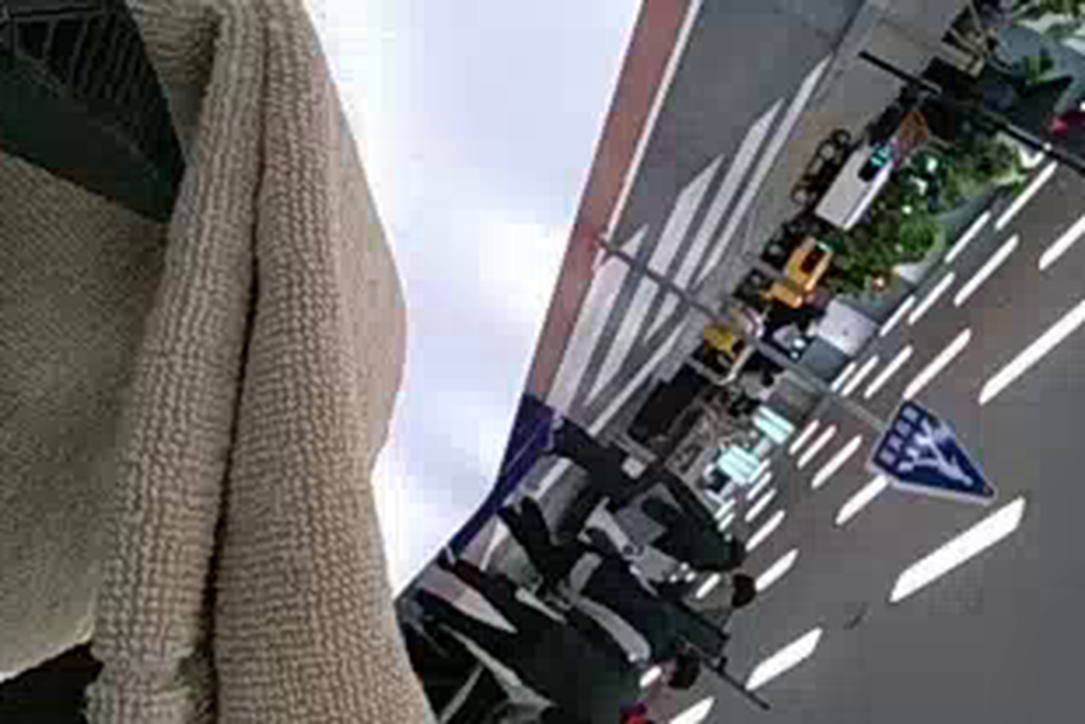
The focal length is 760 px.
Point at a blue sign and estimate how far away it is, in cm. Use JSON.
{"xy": [922, 459], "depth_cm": 304.0}
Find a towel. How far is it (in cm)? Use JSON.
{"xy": [201, 519], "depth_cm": 14.6}
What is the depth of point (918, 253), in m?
6.974
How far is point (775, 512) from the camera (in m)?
7.754
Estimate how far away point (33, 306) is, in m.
0.219
